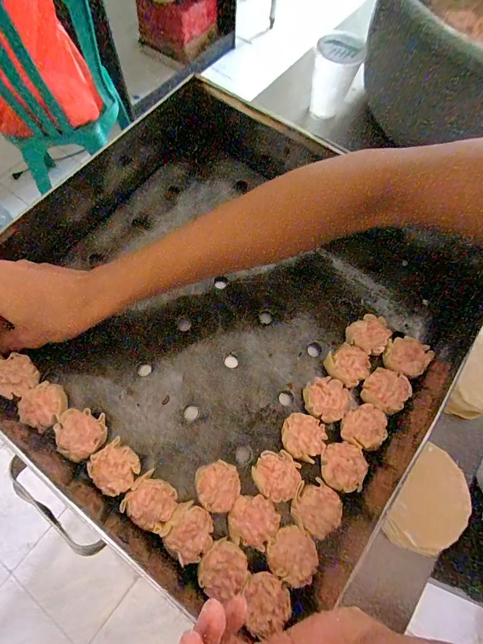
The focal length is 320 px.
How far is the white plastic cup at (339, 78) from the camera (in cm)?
46.0
